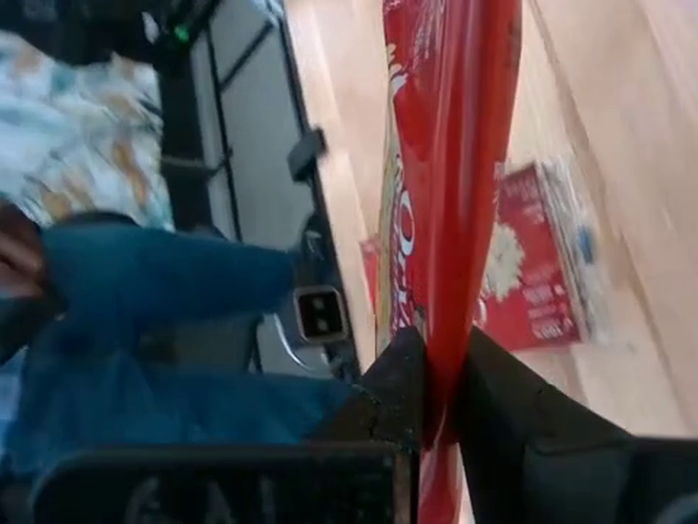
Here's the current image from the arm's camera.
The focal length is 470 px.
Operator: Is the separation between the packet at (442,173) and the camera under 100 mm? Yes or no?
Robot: yes
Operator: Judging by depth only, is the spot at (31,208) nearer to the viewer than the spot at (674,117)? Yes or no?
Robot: no
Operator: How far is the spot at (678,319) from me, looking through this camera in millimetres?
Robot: 216 mm
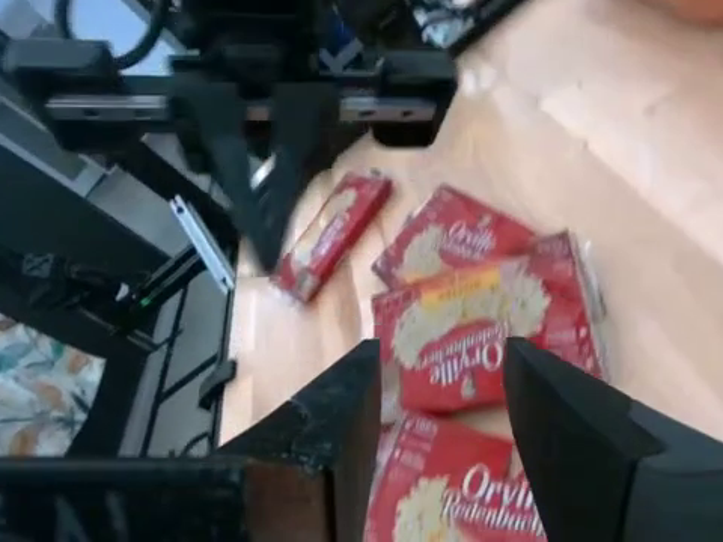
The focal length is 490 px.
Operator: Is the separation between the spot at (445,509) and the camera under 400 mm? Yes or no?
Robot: yes
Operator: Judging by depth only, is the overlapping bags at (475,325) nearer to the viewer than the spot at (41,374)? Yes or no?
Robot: yes
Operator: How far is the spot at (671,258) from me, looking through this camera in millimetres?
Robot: 272 mm
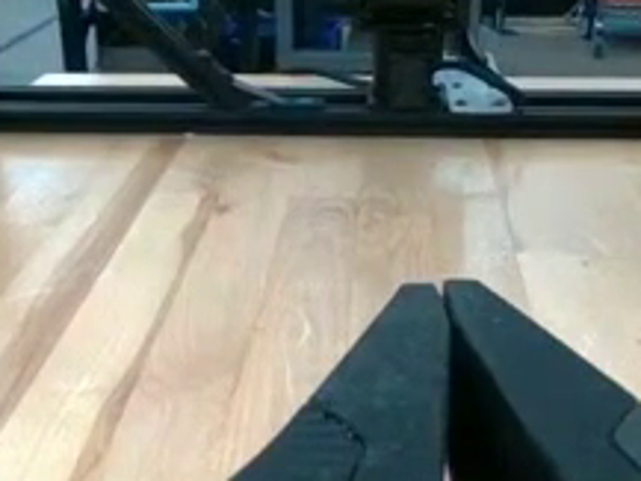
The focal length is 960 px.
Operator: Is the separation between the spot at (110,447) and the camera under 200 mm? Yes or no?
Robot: no
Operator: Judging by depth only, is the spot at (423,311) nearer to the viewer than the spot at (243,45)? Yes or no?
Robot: yes
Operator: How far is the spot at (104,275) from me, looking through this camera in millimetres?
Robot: 533 mm
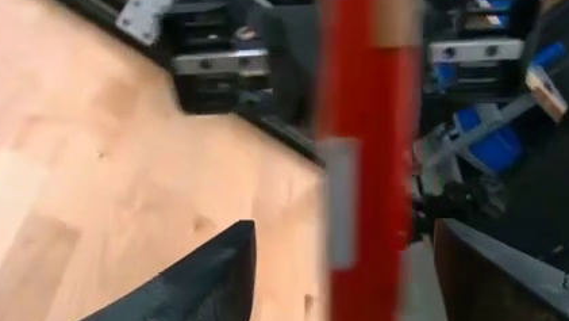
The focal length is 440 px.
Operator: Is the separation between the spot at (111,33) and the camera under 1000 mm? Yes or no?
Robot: yes
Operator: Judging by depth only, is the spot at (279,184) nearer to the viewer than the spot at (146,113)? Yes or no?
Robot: no
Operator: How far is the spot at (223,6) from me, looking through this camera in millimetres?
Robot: 208 mm
